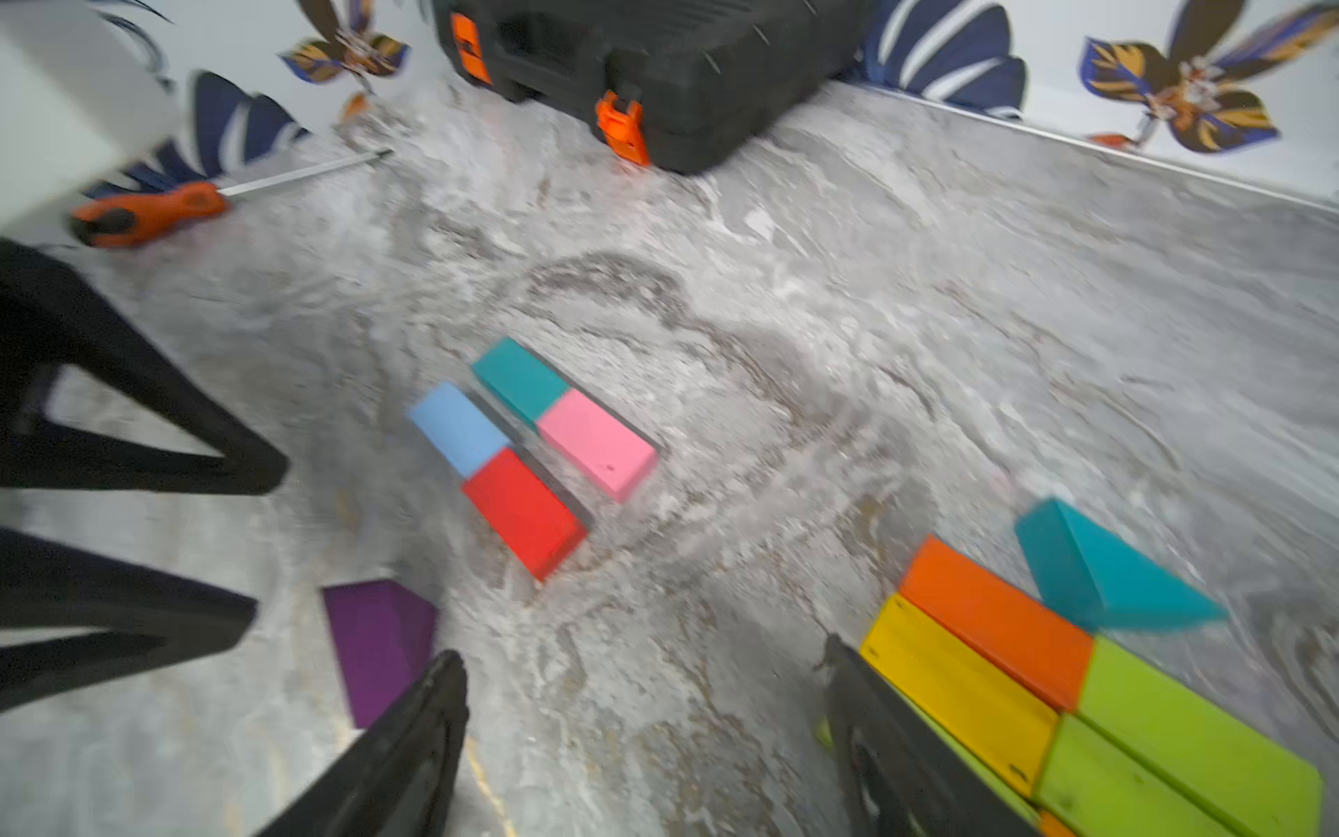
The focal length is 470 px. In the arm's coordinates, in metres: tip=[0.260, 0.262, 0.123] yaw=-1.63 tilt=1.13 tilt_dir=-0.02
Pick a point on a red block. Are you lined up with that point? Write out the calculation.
Red block: pixel (541, 530)
Going straight down, the gripper lands at: (672, 735)
Offset right in the picture ≈ -0.057 m
Offset up in the picture ≈ 0.072 m
Picture right, in the arm's axes = (cos(yaw), sin(yaw)) = (cos(-1.63), sin(-1.63)) = (-0.059, -0.998)
Picture up, in the arm's axes = (-sin(yaw), cos(yaw)) = (0.998, -0.059)
Move = offset right · picture right + offset up · picture up = -0.057 · (-0.059, -0.998) + 0.072 · (0.998, -0.059) = (0.075, 0.053) m
Goal = tip + move = (0.260, 0.262) + (0.075, 0.053) = (0.335, 0.315) m
Distance to move = √(0.075² + 0.053²) = 0.092 m
Lined up (within 0.02 m)? 0.092 ≥ 0.02, so no
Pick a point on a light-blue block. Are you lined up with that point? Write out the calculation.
Light-blue block: pixel (1099, 582)
Going straight down, the gripper lands at: (672, 735)
Offset right in the picture ≈ 0.158 m
Offset up in the picture ≈ 0.042 m
Picture right, in the arm's axes = (cos(yaw), sin(yaw)) = (cos(-1.63), sin(-1.63)) = (-0.059, -0.998)
Picture up, in the arm's axes = (-sin(yaw), cos(yaw)) = (0.998, -0.059)
Move = offset right · picture right + offset up · picture up = 0.158 · (-0.059, -0.998) + 0.042 · (0.998, -0.059) = (0.033, -0.160) m
Goal = tip + move = (0.260, 0.262) + (0.033, -0.160) = (0.293, 0.102) m
Distance to move = √(0.033² + (-0.160)²) = 0.163 m
Lined up (within 0.02 m)? 0.163 ≥ 0.02, so no
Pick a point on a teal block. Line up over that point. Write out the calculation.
Teal block: pixel (513, 373)
Going straight down, the gripper lands at: (672, 735)
Offset right in the picture ≈ -0.087 m
Offset up in the picture ≈ 0.160 m
Picture right, in the arm's axes = (cos(yaw), sin(yaw)) = (cos(-1.63), sin(-1.63)) = (-0.059, -0.998)
Picture up, in the arm's axes = (-sin(yaw), cos(yaw)) = (0.998, -0.059)
Move = offset right · picture right + offset up · picture up = -0.087 · (-0.059, -0.998) + 0.160 · (0.998, -0.059) = (0.165, 0.077) m
Goal = tip + move = (0.260, 0.262) + (0.165, 0.077) = (0.425, 0.339) m
Distance to move = √(0.165² + 0.077²) = 0.182 m
Already lined up (within 0.02 m)? 0.182 ≥ 0.02, so no
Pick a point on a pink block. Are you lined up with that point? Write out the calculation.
Pink block: pixel (611, 455)
Going straight down, the gripper lands at: (672, 735)
Offset right in the picture ≈ -0.027 m
Offset up in the picture ≈ 0.108 m
Picture right, in the arm's axes = (cos(yaw), sin(yaw)) = (cos(-1.63), sin(-1.63)) = (-0.059, -0.998)
Picture up, in the arm's axes = (-sin(yaw), cos(yaw)) = (0.998, -0.059)
Move = offset right · picture right + offset up · picture up = -0.027 · (-0.059, -0.998) + 0.108 · (0.998, -0.059) = (0.109, 0.021) m
Goal = tip + move = (0.260, 0.262) + (0.109, 0.021) = (0.369, 0.283) m
Distance to move = √(0.109² + 0.021²) = 0.111 m
Lined up (within 0.02 m)? 0.111 ≥ 0.02, so no
